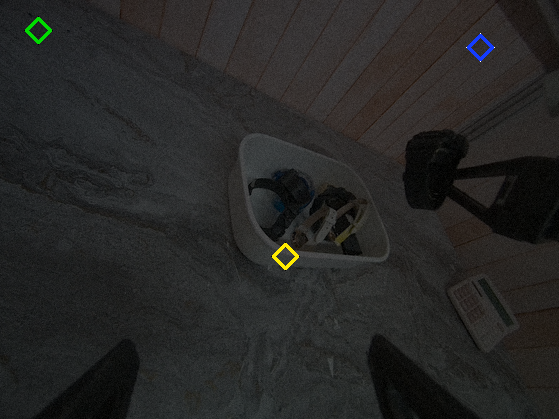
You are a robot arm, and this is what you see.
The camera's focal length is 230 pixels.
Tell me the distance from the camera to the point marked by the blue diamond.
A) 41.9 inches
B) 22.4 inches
B) 22.4 inches
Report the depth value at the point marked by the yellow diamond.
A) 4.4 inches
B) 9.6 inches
B) 9.6 inches
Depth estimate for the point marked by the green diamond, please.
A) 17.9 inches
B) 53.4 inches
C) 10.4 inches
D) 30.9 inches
C) 10.4 inches
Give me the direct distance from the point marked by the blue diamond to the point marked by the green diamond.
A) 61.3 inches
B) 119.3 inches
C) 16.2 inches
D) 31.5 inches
D) 31.5 inches
